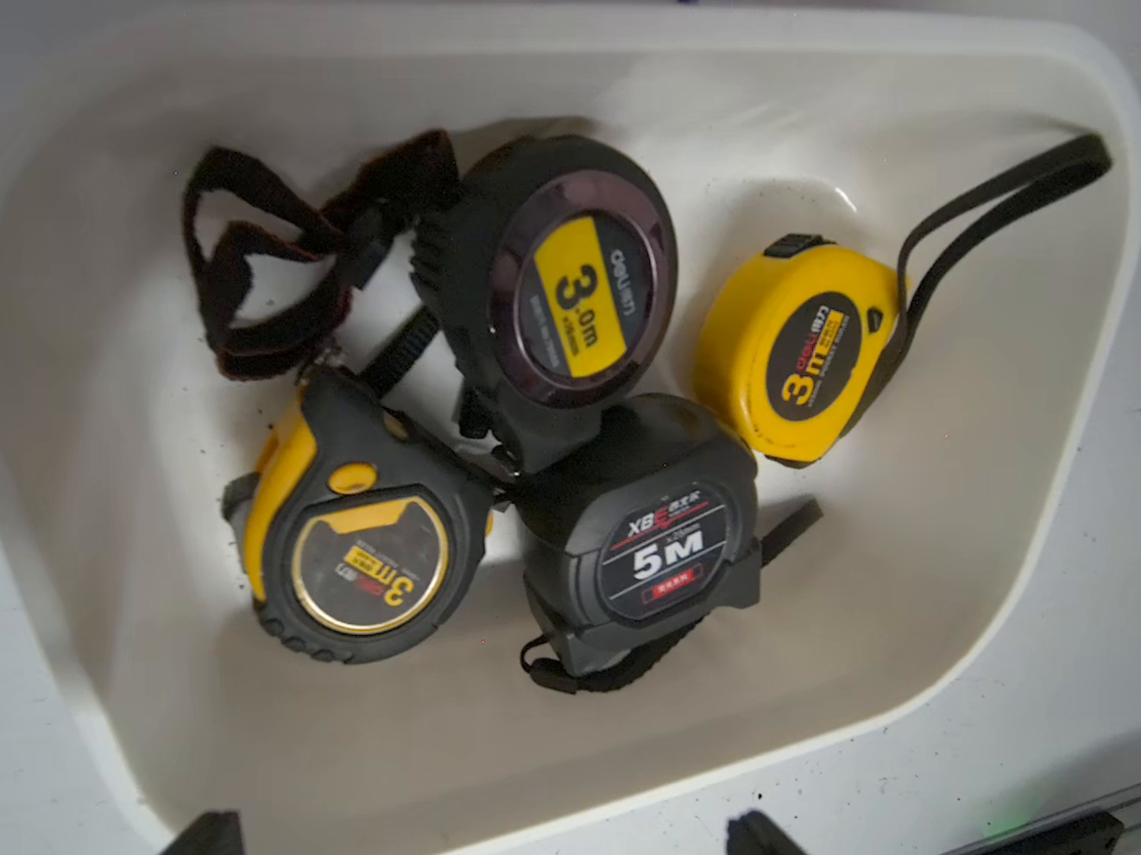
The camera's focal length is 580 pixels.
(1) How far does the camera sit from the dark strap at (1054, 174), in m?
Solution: approx. 0.129 m
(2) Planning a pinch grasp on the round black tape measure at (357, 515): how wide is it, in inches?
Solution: approx. 2.4 in
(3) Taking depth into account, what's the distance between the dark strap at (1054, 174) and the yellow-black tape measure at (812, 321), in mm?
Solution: approx. 52 mm
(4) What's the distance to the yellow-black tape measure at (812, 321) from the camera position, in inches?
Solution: approx. 6.4 in
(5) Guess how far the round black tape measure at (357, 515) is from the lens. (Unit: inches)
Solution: approx. 5.6 in
